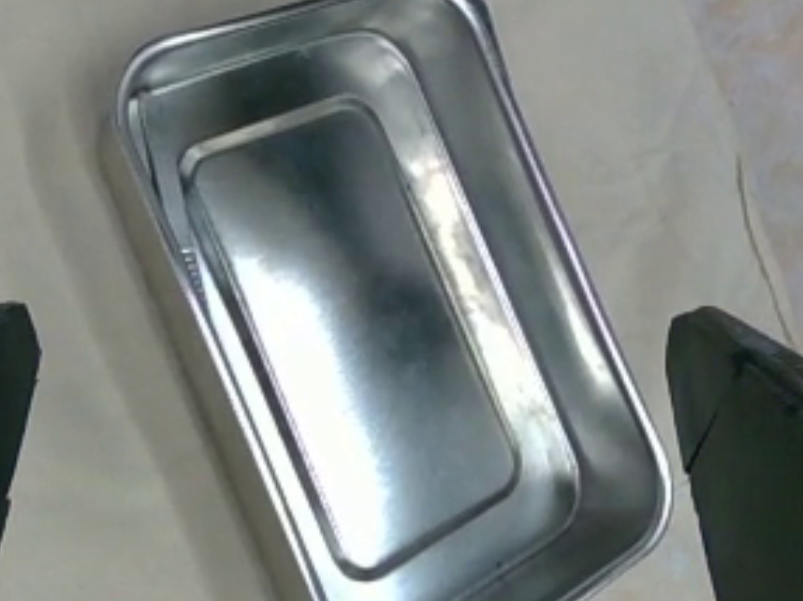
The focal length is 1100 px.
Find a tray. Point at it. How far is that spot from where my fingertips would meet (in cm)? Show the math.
Where the fingertips would meet: pixel (352, 337), depth ≈ 14.9 cm
Tray: pixel (428, 419), depth ≈ 43.1 cm
Forward = object depth - fingertip depth = 43.1 - 14.9 = 28.2 cm
Right of the fingertips ≈ 3.1 cm
Down from the fingertips ≈ 6.9 cm
Total distance = √(forward² + right² + down²) = √(28.2² + 3.1² + 6.9²) = 29.2 cm
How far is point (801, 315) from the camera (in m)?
0.55
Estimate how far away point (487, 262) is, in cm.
45.8
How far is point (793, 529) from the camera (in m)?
0.11
